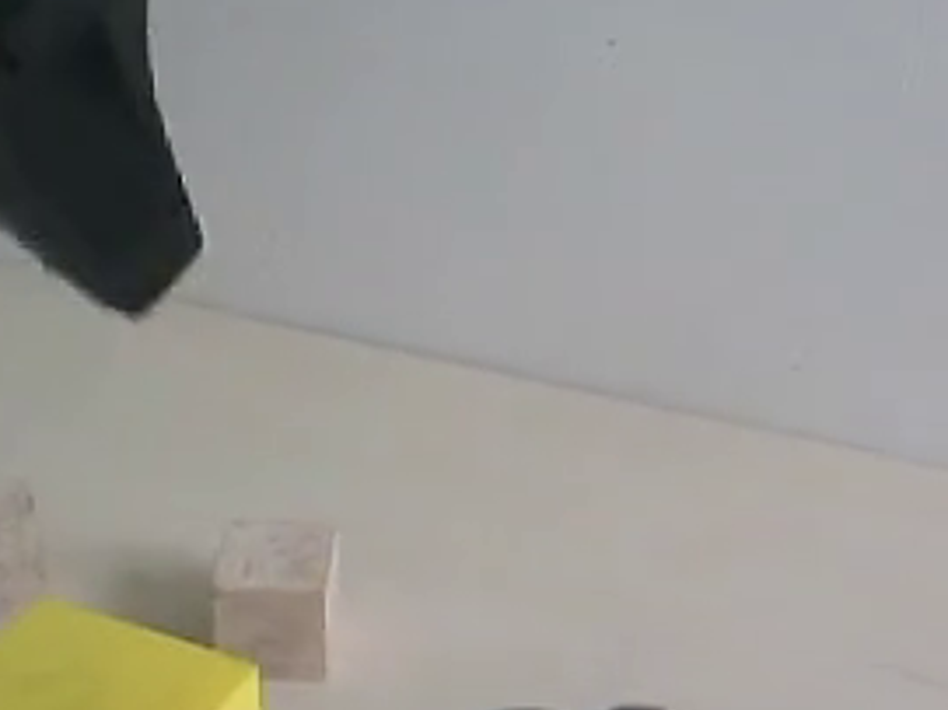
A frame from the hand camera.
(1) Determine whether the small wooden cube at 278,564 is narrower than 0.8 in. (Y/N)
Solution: N
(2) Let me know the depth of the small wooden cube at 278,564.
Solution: 59.4 cm
